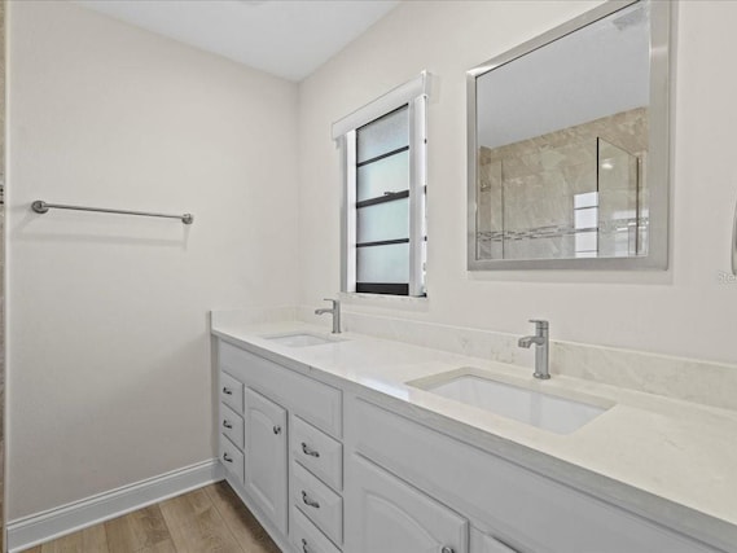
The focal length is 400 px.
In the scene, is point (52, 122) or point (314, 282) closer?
point (52, 122)

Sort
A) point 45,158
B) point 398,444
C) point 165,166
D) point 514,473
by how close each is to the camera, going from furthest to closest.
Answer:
point 165,166 > point 45,158 > point 398,444 > point 514,473

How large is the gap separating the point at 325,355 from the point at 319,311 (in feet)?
1.94

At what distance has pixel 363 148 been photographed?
219cm

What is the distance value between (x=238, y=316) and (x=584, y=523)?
2.00 metres

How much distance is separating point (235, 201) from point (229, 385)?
1037 mm

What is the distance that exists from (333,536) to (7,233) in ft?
5.86

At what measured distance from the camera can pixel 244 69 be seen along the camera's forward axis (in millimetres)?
2352

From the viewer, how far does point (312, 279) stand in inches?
96.6

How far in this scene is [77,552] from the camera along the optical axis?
5.51ft

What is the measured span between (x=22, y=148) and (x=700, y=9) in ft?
7.95

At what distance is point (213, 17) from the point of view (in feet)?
6.33

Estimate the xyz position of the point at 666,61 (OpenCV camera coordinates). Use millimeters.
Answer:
(771, -557, 1033)

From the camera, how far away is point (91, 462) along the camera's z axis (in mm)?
1872

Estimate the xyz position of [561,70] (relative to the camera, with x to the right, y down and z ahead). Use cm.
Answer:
(61, -65, 126)

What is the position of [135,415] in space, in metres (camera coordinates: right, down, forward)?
(-1.18, 0.70, 2.00)

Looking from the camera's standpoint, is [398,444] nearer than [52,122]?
Yes

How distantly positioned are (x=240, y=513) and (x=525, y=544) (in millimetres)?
1620

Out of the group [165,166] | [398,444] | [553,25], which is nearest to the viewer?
[398,444]

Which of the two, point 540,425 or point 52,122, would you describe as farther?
point 52,122

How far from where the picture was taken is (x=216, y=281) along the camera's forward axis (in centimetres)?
225

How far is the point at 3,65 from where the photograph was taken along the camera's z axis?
1.64 metres

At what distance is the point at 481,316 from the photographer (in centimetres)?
149
